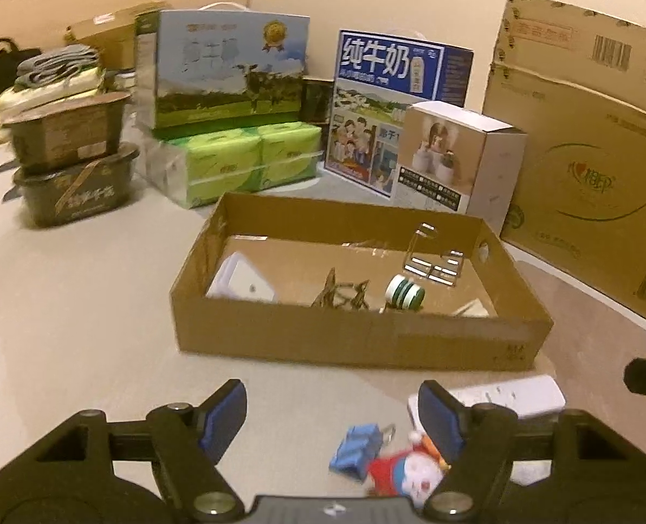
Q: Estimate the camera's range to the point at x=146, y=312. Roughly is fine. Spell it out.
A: fifteen inches
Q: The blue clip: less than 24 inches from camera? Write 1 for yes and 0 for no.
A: 1
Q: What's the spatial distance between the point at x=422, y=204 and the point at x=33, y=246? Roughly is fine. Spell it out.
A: twenty-two inches
